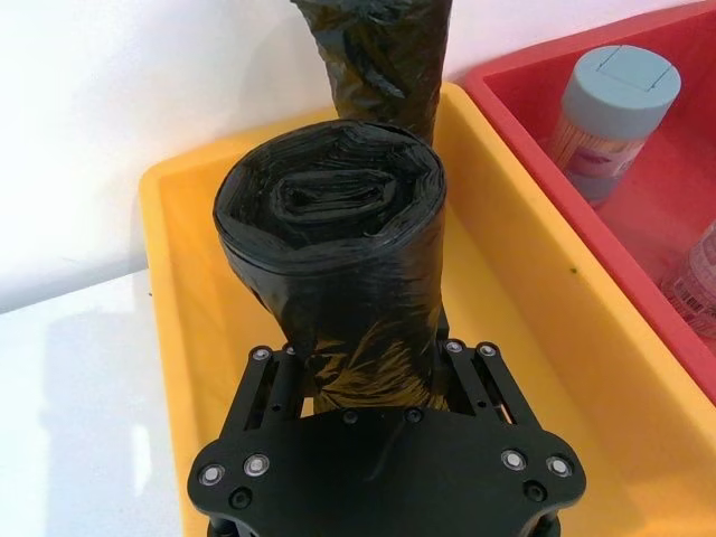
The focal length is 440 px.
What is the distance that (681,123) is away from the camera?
1.011ft

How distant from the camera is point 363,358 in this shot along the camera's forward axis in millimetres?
115

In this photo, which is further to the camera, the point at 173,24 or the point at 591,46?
the point at 591,46

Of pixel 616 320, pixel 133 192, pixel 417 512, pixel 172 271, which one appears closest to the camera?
pixel 417 512

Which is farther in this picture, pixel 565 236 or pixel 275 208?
pixel 565 236

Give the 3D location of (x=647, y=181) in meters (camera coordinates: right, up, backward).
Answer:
(0.195, 0.059, -0.293)

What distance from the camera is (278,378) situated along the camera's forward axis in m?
0.141

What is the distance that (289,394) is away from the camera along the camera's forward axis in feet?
0.444

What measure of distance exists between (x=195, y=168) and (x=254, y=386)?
140 mm

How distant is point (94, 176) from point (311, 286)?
0.663ft

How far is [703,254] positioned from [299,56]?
220 mm

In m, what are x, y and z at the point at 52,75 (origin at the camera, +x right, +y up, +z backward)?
(-0.132, 0.084, -0.188)

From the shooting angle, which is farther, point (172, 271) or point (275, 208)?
point (172, 271)

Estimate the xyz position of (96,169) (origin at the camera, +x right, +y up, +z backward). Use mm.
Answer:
(-138, 53, -231)

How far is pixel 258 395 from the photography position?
0.136 metres

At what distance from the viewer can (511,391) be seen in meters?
0.134

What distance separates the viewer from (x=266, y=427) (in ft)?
0.372

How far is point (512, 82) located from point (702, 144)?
15.6 centimetres

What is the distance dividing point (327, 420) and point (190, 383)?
8.2cm

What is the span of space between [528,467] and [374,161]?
0.081m

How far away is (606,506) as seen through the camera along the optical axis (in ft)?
0.645

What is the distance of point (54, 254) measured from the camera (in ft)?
0.879

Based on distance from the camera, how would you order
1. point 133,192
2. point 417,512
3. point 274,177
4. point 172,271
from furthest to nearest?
point 133,192
point 172,271
point 274,177
point 417,512
